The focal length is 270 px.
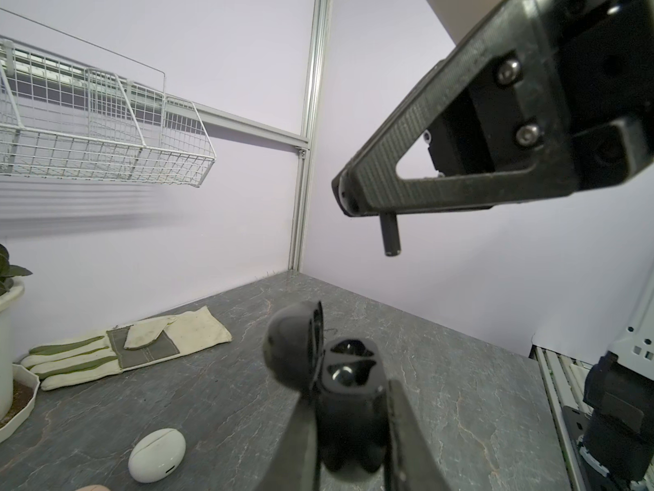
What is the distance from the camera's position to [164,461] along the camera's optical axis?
0.297 metres

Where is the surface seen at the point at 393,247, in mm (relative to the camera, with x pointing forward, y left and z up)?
(97, -24, -1)

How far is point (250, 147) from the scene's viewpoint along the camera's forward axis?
73.1cm

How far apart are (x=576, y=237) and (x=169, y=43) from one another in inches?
35.54

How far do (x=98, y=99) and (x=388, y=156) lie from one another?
540mm

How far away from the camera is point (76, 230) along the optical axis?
1.580 ft

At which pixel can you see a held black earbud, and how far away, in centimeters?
(391, 238), 9.6 centimeters

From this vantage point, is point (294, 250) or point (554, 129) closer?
point (554, 129)

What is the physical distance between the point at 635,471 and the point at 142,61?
89.1 cm

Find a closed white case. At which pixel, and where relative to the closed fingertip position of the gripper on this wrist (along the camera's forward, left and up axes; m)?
(156, 455), offset (0.205, 0.181, -0.152)

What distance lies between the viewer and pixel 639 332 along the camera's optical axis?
30.4cm

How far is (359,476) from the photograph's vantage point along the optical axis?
0.234 ft

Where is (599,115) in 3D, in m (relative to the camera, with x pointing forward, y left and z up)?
(0.083, -0.089, 0.039)

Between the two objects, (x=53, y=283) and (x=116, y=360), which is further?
(x=53, y=283)

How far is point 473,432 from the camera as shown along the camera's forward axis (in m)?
0.383

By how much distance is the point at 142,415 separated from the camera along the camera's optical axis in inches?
14.32

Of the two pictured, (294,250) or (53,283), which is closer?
(53,283)

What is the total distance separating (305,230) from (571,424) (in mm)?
774

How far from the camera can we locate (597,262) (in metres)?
0.562
